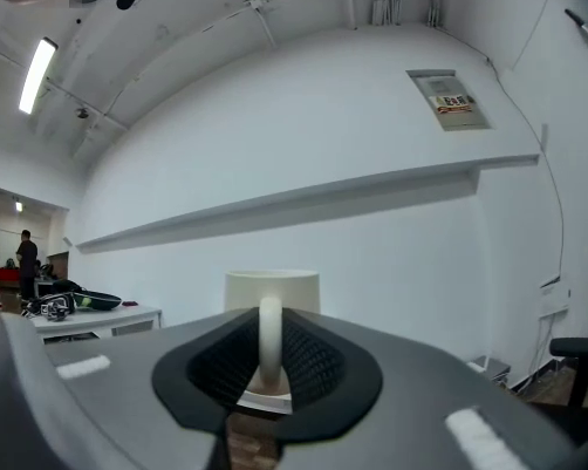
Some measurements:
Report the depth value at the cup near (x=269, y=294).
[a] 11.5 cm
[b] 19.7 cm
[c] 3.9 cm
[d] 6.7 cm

[a]

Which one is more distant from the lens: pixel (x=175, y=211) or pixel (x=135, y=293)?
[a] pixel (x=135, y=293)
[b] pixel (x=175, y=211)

[a]

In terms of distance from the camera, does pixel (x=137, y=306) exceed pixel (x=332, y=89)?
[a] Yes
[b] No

[a]

